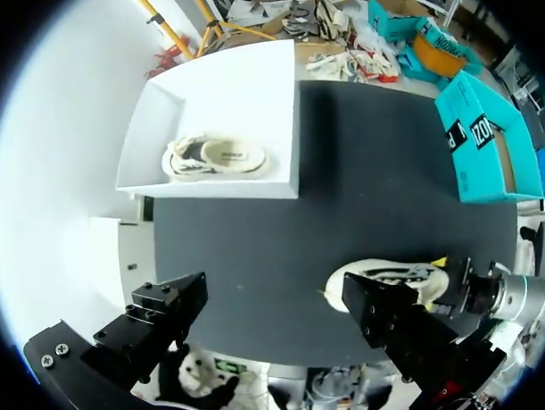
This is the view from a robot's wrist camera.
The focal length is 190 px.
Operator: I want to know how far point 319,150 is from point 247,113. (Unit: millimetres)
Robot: 192 mm.
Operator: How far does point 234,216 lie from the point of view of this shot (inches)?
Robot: 15.3 in.
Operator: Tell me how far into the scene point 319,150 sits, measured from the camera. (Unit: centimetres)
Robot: 36.7 cm.
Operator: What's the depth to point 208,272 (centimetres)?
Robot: 38.9 cm.
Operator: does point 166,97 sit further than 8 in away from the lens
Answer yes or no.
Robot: Yes.
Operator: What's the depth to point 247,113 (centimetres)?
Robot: 40.9 cm.
